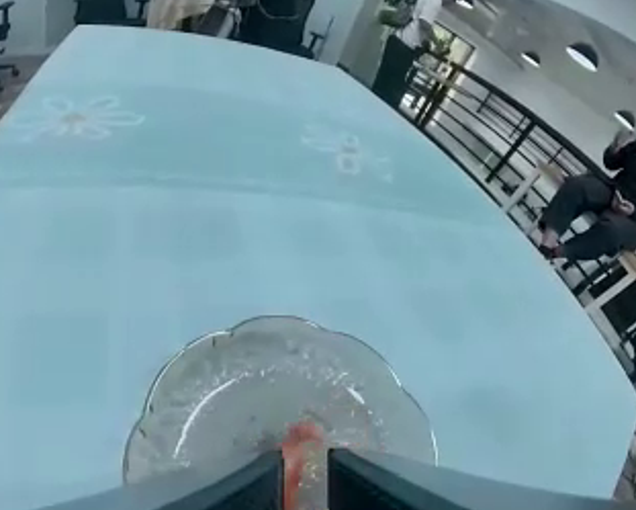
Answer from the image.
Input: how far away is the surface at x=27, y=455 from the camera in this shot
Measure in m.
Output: Estimated at 0.092 metres.
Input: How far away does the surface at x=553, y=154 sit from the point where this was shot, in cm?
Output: About 297.8 centimetres.
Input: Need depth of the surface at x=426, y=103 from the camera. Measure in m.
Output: The depth is 3.622 metres.
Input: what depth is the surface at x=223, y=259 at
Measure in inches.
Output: About 8.9 inches from the camera.
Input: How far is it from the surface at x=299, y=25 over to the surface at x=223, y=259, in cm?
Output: Around 360.9 centimetres, point to point.
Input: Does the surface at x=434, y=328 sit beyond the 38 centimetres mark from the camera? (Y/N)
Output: N
